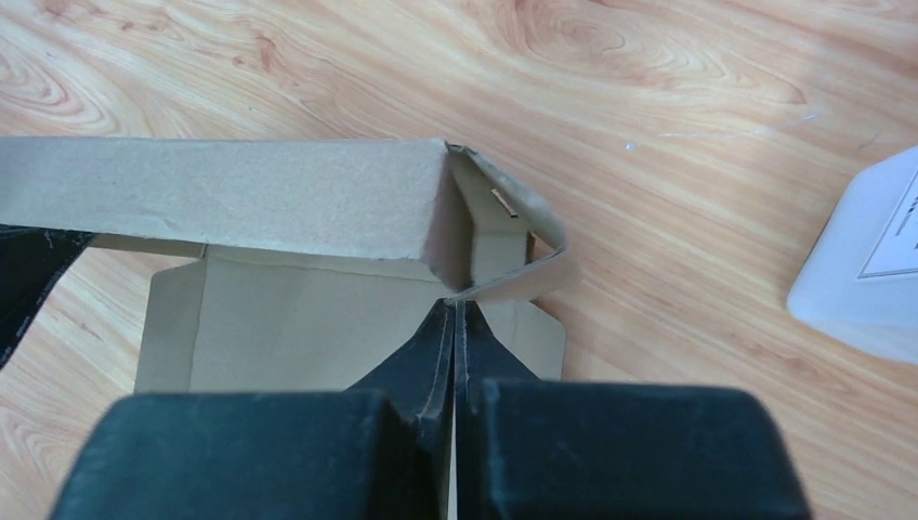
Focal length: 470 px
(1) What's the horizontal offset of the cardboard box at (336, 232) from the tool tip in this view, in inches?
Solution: My estimate is 0.8 inches left.
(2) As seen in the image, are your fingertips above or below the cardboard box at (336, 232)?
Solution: The fingertips appear below the cardboard box at (336, 232) in the image.
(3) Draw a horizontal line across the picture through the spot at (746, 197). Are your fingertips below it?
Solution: Yes.
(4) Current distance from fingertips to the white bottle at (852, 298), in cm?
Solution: roughly 14.6 centimetres
